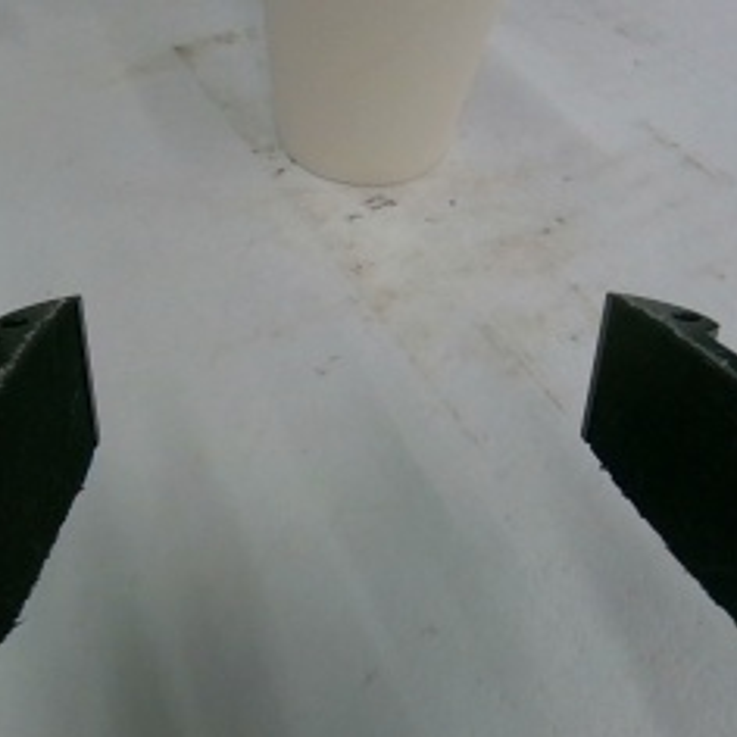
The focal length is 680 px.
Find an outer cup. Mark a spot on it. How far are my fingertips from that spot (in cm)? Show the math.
Where the fingertips would meet: pixel (340, 413), depth ~ 11.2 cm
Outer cup: pixel (373, 57), depth ~ 16.5 cm
Ahead = object depth - fingertip depth = 16.5 - 11.2 = 5.3 cm
Right of the fingertips ~ 1.2 cm
Down from the fingertips ~ -8.4 cm
Distance = sqrt(ahead**2 + right**2 + down**2) = sqrt(5.3**2 + 1.2**2 + (-8.4)**2) = 10.0 cm
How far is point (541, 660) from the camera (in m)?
0.122
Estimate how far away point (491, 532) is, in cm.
13.6
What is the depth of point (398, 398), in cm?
15.4
